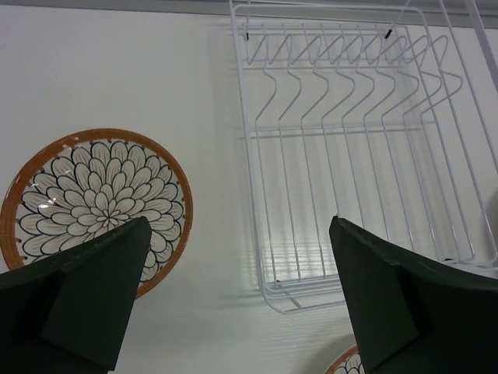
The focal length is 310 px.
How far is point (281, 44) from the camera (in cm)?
46.9
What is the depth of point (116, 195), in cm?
37.0
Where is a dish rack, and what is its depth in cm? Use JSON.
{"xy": [367, 130], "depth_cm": 44.0}
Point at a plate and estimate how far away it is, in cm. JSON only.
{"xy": [101, 178], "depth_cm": 37.2}
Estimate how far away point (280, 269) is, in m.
0.37
